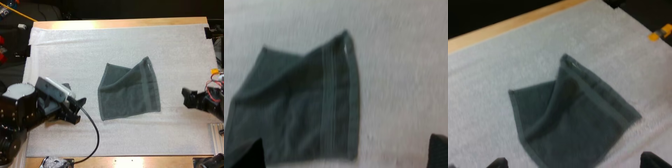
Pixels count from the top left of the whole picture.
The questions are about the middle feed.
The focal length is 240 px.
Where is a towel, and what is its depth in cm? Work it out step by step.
Location: (298, 107)
Opposite edges: (285, 53), (291, 161)
Apparent span = sqrt((291 - 285)^2 + (161 - 53)^2) = 108 px
Actual span: about 21.5 cm
Depth = focal length * actual span / apparent span = 240 * 21.5 / 108 = 47.8 cm
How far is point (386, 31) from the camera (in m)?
0.452
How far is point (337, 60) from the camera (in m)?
0.453
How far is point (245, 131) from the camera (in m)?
0.459
